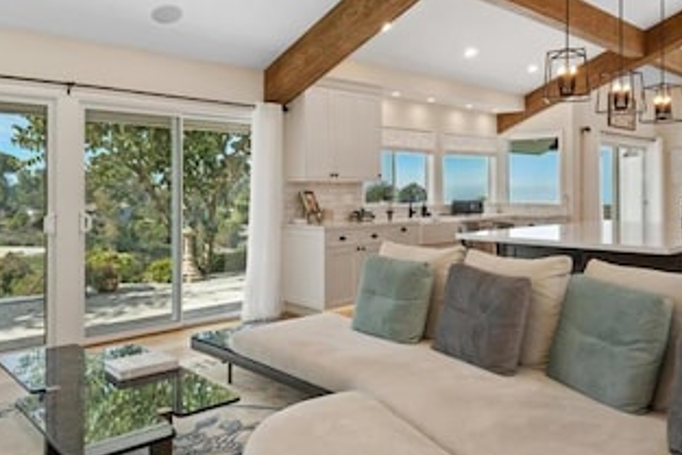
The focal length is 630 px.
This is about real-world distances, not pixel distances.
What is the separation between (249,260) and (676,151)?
770 cm

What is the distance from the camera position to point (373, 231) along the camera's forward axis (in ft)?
22.5

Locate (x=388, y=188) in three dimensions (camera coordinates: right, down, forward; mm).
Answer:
(595, -527, 7968)

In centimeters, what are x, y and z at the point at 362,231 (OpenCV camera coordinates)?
(22, 2, 670)

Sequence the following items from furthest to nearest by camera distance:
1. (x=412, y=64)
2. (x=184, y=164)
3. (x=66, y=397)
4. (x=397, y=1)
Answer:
(x=412, y=64), (x=184, y=164), (x=397, y=1), (x=66, y=397)

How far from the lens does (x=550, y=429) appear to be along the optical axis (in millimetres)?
2448

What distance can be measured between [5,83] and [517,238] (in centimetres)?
401

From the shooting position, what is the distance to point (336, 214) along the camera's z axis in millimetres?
7165

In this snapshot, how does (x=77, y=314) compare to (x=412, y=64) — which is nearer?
(x=77, y=314)

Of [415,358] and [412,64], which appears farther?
[412,64]

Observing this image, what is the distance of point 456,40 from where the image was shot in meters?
6.79

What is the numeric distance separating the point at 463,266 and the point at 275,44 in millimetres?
3246

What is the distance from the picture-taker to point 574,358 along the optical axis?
2.99m

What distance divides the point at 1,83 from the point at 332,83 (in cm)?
314

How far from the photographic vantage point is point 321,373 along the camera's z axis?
3.37 m

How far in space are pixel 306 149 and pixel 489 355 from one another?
3.56 m

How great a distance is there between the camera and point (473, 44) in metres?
7.01

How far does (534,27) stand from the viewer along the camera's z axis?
698cm

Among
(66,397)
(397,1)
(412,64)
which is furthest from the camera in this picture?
(412,64)

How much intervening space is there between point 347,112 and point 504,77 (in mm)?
2757

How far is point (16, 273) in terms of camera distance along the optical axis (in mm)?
4906

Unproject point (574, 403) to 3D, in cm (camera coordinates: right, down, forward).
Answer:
(96, 71, 273)

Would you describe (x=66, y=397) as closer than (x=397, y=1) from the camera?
Yes
